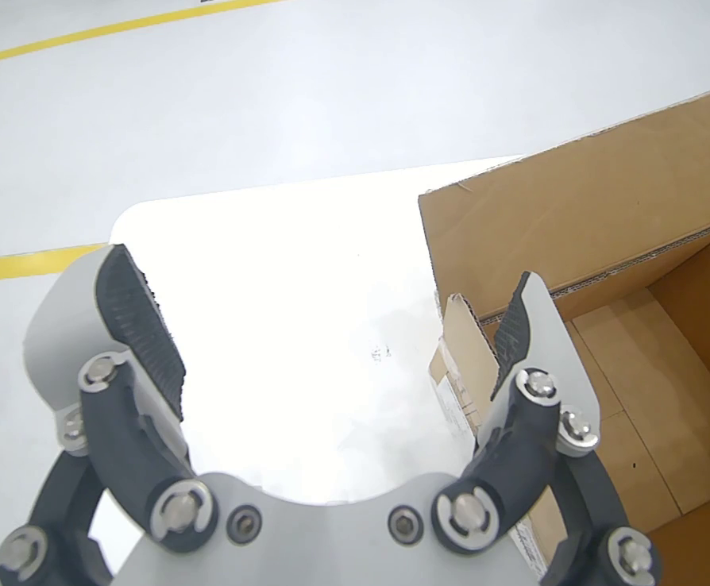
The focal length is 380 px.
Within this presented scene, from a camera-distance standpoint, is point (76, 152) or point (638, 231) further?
point (76, 152)

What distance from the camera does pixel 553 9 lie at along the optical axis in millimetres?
1646

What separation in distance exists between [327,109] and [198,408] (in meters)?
1.325

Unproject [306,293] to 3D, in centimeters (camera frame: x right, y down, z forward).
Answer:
(-6.5, 0.0, 51.2)

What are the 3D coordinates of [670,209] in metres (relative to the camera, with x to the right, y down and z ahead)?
(0.273, -0.072, 0.327)

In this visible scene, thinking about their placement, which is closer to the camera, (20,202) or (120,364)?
(120,364)

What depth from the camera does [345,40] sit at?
1.614m

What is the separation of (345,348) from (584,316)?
11.60 inches

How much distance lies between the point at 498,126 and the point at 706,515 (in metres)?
1.324

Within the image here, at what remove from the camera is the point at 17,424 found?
1.054 m

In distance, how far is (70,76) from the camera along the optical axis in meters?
1.625

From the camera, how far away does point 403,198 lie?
56.1 centimetres

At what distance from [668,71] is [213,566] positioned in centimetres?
214.7

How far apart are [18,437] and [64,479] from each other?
1388 millimetres

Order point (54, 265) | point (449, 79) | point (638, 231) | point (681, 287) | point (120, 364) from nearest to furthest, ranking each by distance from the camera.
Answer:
point (120, 364) → point (638, 231) → point (681, 287) → point (54, 265) → point (449, 79)

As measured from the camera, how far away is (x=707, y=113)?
29.2 centimetres

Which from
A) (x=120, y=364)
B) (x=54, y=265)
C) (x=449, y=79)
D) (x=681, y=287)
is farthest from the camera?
(x=449, y=79)

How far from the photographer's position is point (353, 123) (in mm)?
1419

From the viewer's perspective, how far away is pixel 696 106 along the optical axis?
0.289m

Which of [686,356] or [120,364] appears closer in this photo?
[120,364]

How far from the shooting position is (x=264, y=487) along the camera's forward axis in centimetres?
43.1

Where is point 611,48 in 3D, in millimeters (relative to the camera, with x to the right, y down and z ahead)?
(1099, -1033, 1531)

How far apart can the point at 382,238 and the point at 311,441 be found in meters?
0.277
